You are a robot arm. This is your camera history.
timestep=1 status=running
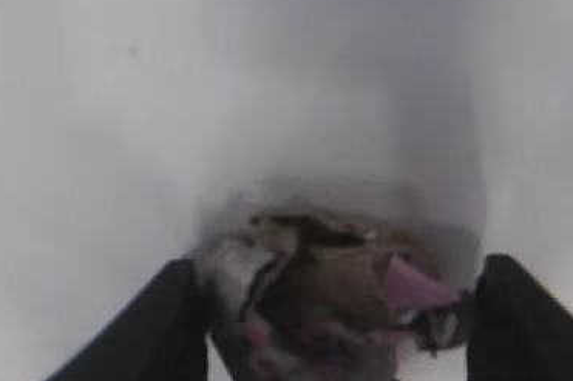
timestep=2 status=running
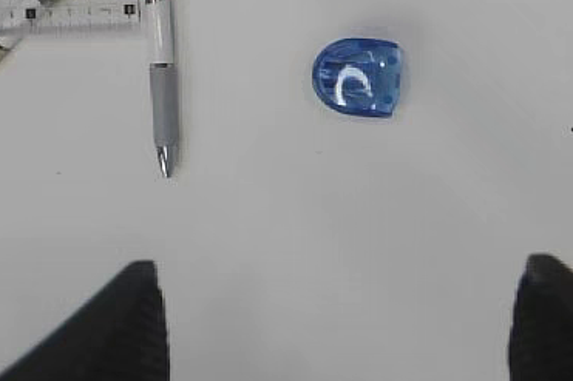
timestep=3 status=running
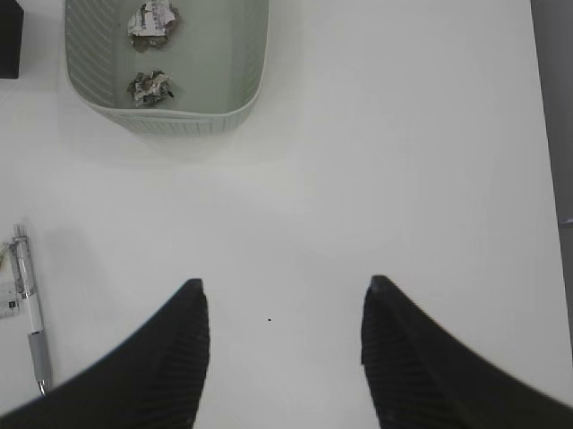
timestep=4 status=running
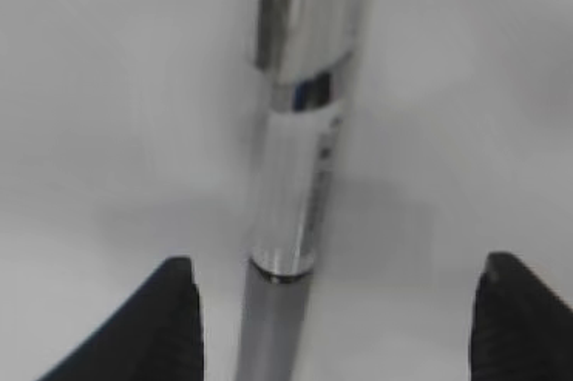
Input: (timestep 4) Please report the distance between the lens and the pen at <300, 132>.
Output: Roughly 126 millimetres.
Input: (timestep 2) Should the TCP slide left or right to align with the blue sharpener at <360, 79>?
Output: Hmm, right.
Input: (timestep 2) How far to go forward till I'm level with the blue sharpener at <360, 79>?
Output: Around 224 millimetres to go.
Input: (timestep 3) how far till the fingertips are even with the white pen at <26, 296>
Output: 220 millimetres in the pointing direction.
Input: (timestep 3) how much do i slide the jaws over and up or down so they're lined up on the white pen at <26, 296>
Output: 218 millimetres left and 163 millimetres down, then it's aligned.
